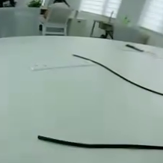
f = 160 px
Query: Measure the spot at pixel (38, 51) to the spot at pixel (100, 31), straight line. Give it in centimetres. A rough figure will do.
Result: roughly 293 centimetres
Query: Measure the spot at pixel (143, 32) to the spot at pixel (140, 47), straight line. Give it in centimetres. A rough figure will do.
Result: roughly 163 centimetres
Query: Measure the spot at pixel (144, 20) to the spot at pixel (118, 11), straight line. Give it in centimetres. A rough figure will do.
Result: roughly 82 centimetres
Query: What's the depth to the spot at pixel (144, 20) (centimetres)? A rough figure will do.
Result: roughly 282 centimetres
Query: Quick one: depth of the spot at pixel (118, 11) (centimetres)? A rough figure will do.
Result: roughly 341 centimetres
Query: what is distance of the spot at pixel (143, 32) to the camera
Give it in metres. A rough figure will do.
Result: roughly 2.88 metres
